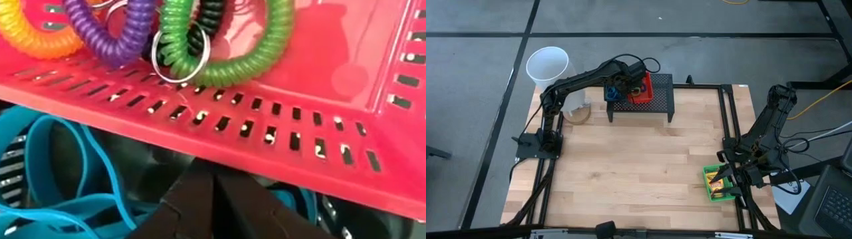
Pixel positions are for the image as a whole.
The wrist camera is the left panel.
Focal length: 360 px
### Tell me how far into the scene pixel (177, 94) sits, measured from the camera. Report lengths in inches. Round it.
5in

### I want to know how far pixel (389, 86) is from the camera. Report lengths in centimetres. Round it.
14cm

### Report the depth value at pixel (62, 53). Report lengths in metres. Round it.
0.13m

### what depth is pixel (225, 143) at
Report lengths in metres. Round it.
0.10m

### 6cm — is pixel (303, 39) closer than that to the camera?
no

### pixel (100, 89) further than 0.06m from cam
yes

